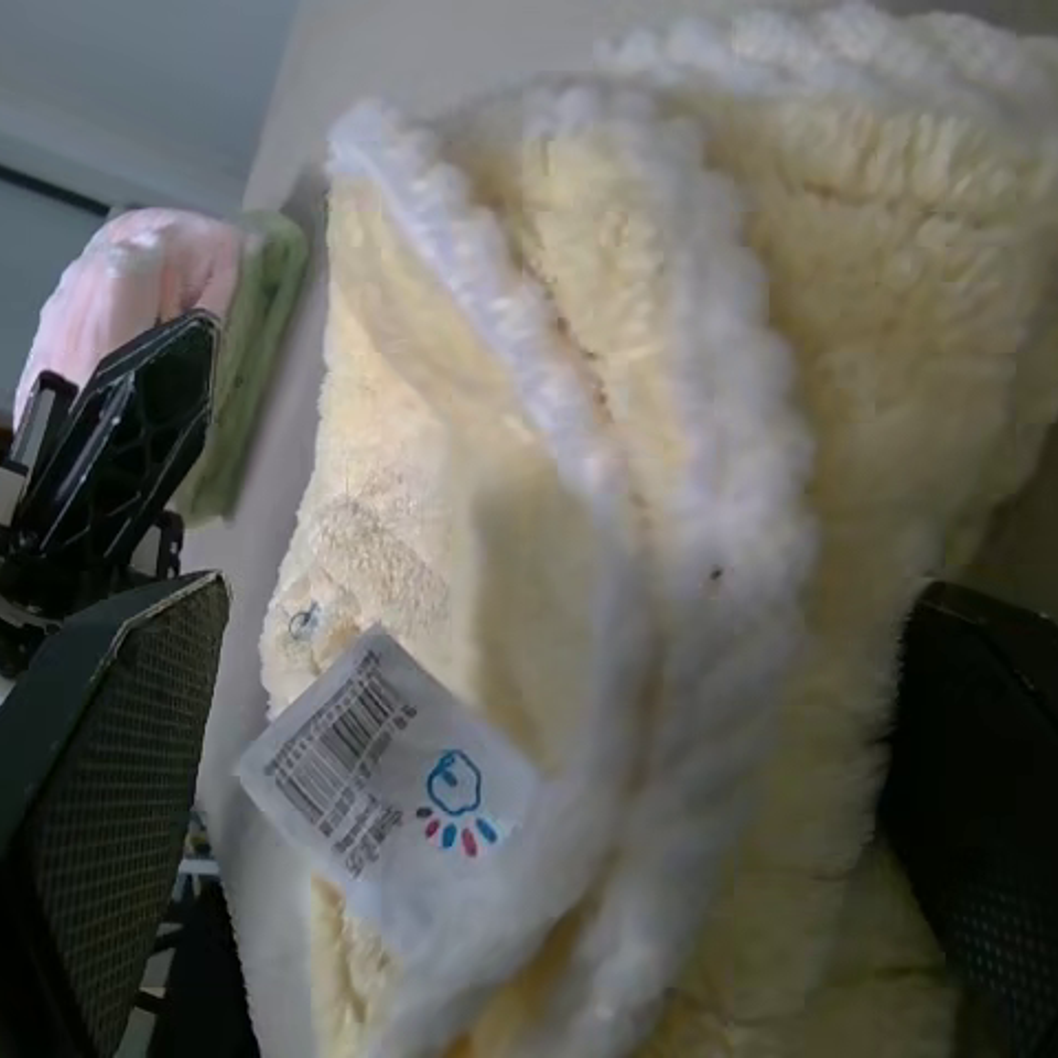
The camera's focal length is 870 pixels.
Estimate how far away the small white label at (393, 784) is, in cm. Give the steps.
True size ≈ 1.9 cm
Endpoints: (316, 860), (469, 712)
Size in pixels = √((469 - 316)² + (860 - 712)²) = 213 px
Depth = focal length × true size / size in pixels = 870 × 1.9 / 213 = 7.8 cm
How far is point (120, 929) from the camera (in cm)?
7.0
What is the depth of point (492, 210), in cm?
7.2
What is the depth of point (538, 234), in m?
0.071
